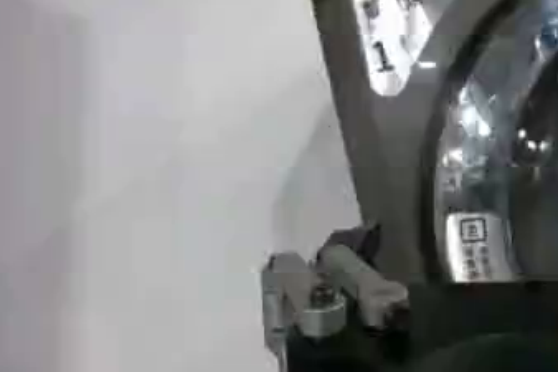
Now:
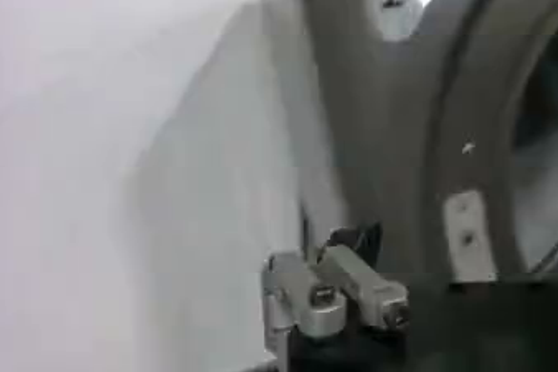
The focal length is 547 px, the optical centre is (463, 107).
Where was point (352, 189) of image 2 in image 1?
[365, 211]
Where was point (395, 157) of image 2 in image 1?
[393, 186]
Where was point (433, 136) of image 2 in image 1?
[422, 169]
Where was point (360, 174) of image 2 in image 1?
[370, 199]
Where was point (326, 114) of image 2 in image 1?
[346, 155]
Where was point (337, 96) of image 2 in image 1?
[352, 141]
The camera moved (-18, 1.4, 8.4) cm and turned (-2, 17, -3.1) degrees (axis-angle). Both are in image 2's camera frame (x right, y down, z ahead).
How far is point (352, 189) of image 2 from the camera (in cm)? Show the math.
In image 1: (365, 211)
Lens distortion: small
With the camera's turn undone = (365, 211) rotated by (2, -17, 3.1) degrees = (178, 191)
Disparity in x = 178 - 352 = -174 px
Pixels from centre = 178 - 463 = -285 px
Depth = (focal length * move right - pixels from centre * move ahead) / disparity = (547 * (-18) - (-285) * 8.4) / (-174) = (-9846 - (-2394)) / (-174) = -7452 / (-174) = 42.8 cm
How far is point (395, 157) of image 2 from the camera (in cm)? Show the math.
In image 1: (393, 186)
Lens distortion: small
With the camera's turn undone = (393, 186) rotated by (2, -17, 3.1) degrees = (213, 164)
Disparity in x = 213 - 395 = -182 px
Pixels from centre = 213 - 463 = -250 px
Depth = (focal length * move right - pixels from centre * move ahead) / disparity = (547 * (-18) - (-250) * 8.4) / (-182) = (-9846 - (-2100)) / (-182) = -7746 / (-182) = 42.6 cm
